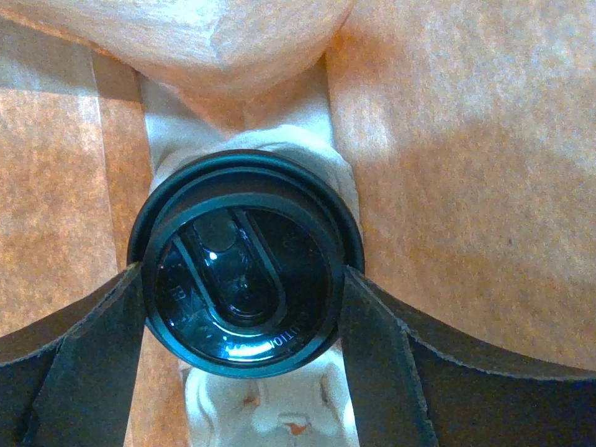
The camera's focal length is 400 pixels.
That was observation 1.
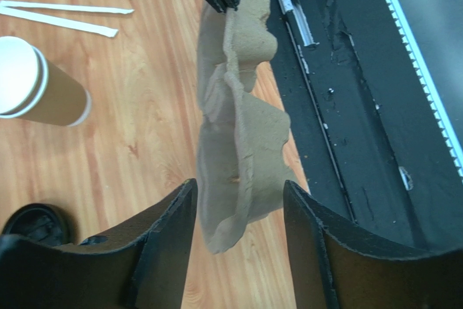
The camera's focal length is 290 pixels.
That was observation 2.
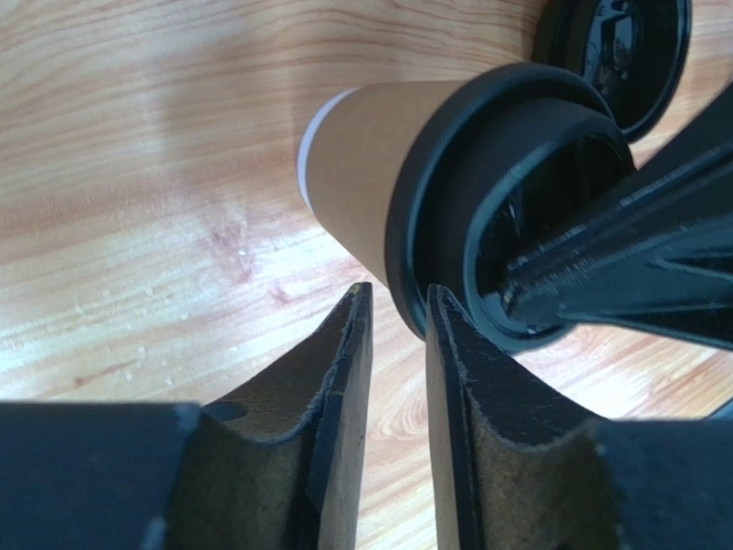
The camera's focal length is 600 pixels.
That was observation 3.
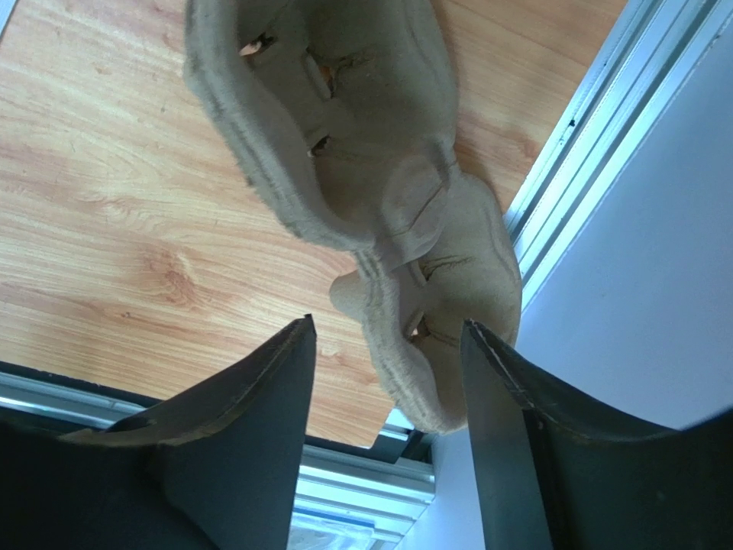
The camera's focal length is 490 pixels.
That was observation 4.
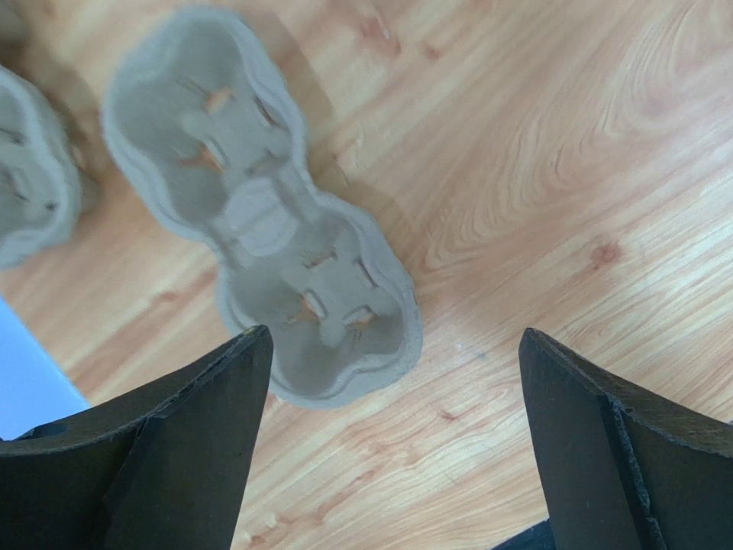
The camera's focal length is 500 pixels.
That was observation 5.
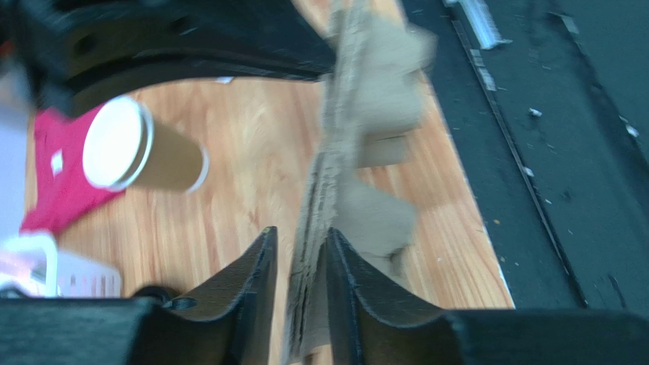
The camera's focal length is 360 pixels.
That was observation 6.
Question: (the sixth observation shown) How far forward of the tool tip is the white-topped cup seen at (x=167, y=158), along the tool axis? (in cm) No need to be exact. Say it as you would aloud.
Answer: eighteen centimetres

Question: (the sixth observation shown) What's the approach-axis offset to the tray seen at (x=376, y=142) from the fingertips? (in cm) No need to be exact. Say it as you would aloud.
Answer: seven centimetres

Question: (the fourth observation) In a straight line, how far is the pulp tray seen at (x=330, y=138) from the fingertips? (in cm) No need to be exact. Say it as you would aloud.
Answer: ten centimetres

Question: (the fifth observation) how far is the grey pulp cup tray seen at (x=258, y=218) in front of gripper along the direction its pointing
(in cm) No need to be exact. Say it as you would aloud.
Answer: eleven centimetres

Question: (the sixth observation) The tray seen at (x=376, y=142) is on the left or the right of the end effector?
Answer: right

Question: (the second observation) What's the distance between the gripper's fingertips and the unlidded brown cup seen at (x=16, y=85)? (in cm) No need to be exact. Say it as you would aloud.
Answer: thirty centimetres

